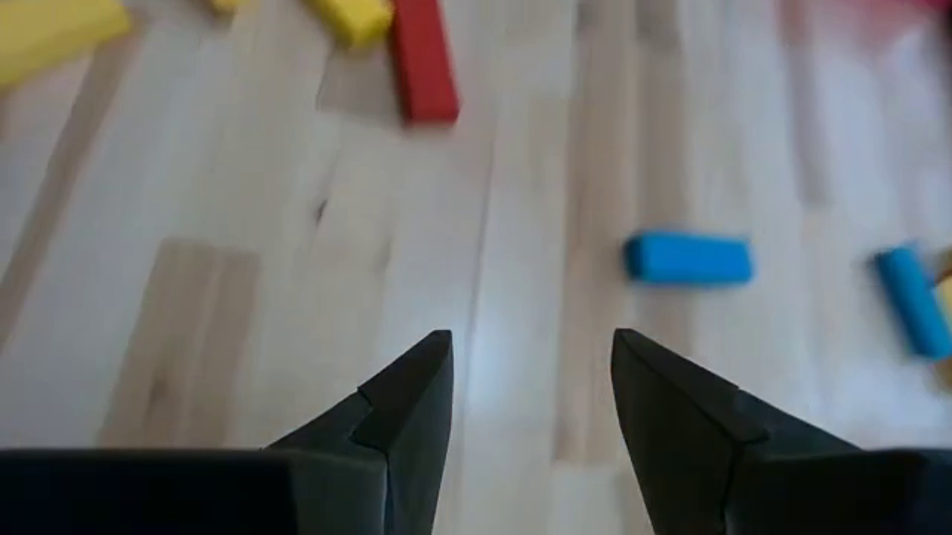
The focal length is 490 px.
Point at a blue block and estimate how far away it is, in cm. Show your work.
Location: (670, 257)
Edge pixels: (687, 283), (689, 234)
Size in pixels = √((689 - 687)² + (283 - 234)²) = 49 px
Real size ≈ 2.7 cm
Distance from the camera = focal length · real size / size in pixels = 490 · 2.7 / 49 = 27.0 cm
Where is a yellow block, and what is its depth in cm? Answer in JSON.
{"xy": [51, 28], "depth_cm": 18.1}
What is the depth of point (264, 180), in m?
0.207
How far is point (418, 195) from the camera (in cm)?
23.1
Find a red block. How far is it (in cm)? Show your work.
Location: (421, 49)
Edge pixels: (397, 66), (449, 57)
Size in pixels = √((449 - 397)² + (66 - 57)²) = 53 px
Real size ≈ 2.7 cm
Distance from the camera = focal length · real size / size in pixels = 490 · 2.7 / 53 = 25.0 cm
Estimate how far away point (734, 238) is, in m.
0.275
